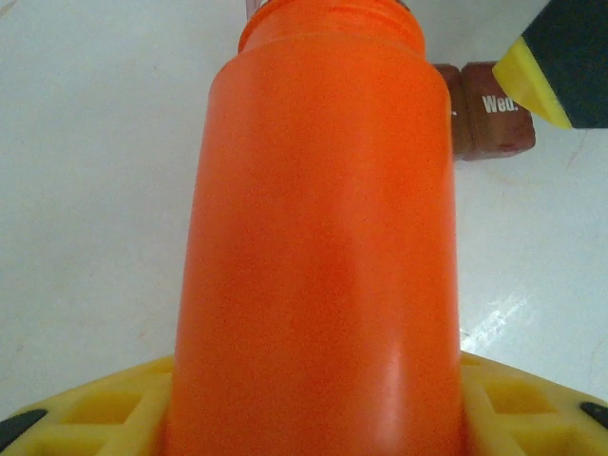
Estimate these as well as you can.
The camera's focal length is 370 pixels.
- In terms of depth, which comes first from the camera: the surface at column 275, row 105 or the surface at column 587, row 81?
- the surface at column 275, row 105
- The surface at column 180, row 205 vs the surface at column 557, row 123: how much deeper into the scene is the first, in m? Round it.
- 0.03 meters
- I need to know which is nearer the camera, the surface at column 515, row 161 or the surface at column 17, row 369.
- the surface at column 17, row 369
- How far off is the surface at column 17, row 369 from the surface at column 587, row 81, in m? Round it.
- 0.21 meters
- Guess how far the surface at column 143, row 73 is from the lens. Answer in m. Round it.
- 0.15 meters
